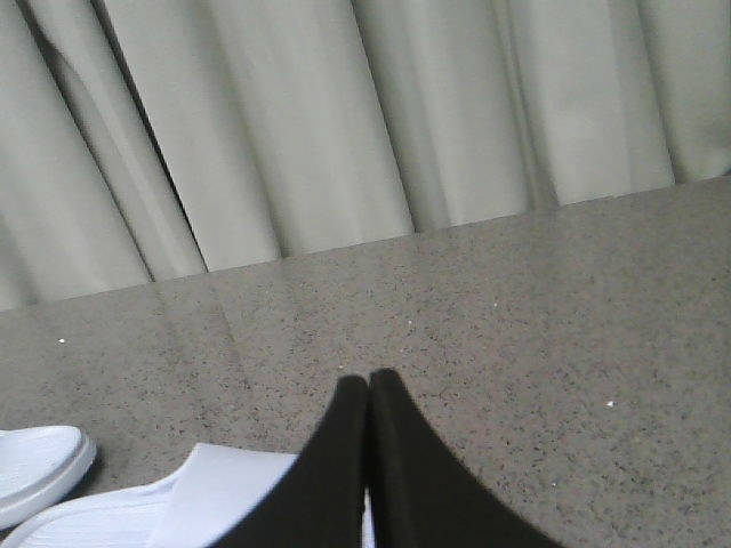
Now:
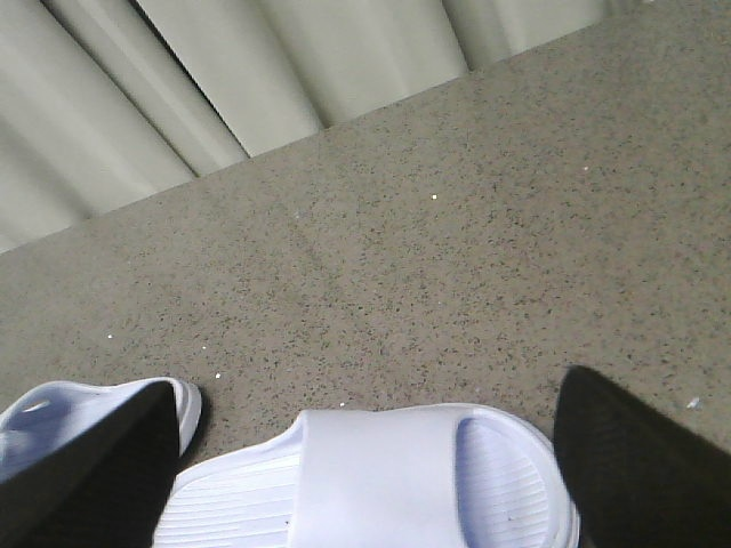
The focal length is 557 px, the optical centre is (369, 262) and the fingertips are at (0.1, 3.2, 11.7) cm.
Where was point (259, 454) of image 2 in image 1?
[141, 496]
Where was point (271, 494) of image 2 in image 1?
[140, 533]
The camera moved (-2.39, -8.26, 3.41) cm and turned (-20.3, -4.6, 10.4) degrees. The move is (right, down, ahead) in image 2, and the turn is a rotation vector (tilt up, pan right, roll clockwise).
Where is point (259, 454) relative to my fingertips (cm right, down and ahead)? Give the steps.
Match in image 1: (141, 496)
Lens distortion: small
Without the rotation = (141, 496) rotated by (20.3, 4.6, -10.4) degrees = (232, 313)
Shift in y = 313 - 454 = -141 px
Pixels from centre = 313 - 262 = 51 px
Depth = (focal length * move down - pixels from centre * move ahead) / shift = (557 * (-8.26) - 51 * 3.41) / (-141) = (-4600.82 - 173.91) / (-141) = -4774.73 / (-141) = 33.9 cm
Right of the camera = (x - centre x) * depth / focal length = (259 - 369) * 33.9 / 557 = -6.7 cm
Down from the camera = (y - centre y) * depth / focal length = (454 - 262) * 33.9 / 557 = 11.7 cm
Offset = (right, down, depth) - fingertips = (-6.7, 11.7, 33.9) - (0.1, 3.2, 11.7) = (-6.8, 8.5, 22.2) cm
Would closing now pinch that exact spot? no
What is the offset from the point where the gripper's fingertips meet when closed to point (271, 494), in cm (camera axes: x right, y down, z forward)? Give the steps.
Match in image 1: (140, 533)
Lens distortion: small
Without the rotation = (140, 533) rotated by (20.3, 4.6, -10.4) degrees = (240, 342)
Shift in y = 342 - 494 = -152 px
Pixels from centre = 342 - 262 = 80 px
Depth = (focal length * move down - pixels from centre * move ahead) / shift = (557 * (-8.26) - 80 * 3.41) / (-152) = (-4600.82 - 272.8) / (-152) = -4873.62 / (-152) = 32.1 cm
Right of the camera = (x - centre x) * depth / focal length = (271 - 369) * 32.1 / 557 = -5.6 cm
Down from the camera = (y - centre y) * depth / focal length = (494 - 262) * 32.1 / 557 = 13.4 cm
Offset = (right, down, depth) - fingertips = (-5.6, 13.4, 32.1) - (0.1, 3.2, 11.7) = (-5.7, 10.2, 20.4) cm
Would closing now pinch that exact spot? no
